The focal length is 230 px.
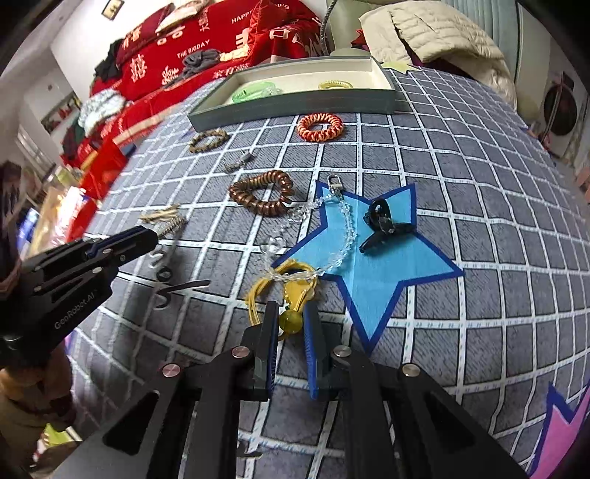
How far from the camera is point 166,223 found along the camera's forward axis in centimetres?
20.1

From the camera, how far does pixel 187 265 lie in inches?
6.89

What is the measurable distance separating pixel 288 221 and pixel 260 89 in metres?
0.302

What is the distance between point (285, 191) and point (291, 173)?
4.2 cm

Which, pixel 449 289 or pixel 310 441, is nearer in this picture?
pixel 310 441

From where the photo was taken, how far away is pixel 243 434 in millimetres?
102

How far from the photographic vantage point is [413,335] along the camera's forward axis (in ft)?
0.376

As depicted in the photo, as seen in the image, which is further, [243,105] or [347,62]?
[347,62]

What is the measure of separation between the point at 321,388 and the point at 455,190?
192 mm

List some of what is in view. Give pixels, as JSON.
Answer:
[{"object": "yellow cord bracelet", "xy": [258, 291]}, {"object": "clear bead chain", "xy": [332, 236]}]

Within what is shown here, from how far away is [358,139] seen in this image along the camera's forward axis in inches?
8.20

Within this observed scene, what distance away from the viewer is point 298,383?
0.379 ft

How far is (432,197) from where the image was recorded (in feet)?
0.514

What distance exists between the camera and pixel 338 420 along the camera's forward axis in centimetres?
10.0

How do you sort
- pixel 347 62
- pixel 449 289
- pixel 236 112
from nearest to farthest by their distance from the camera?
pixel 449 289
pixel 236 112
pixel 347 62

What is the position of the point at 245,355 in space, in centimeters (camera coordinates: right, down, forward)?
(-1.5, 3.7, 7.4)

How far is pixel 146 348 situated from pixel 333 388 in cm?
15.6

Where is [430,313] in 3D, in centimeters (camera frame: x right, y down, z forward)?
(8.8, 3.9, 11.8)
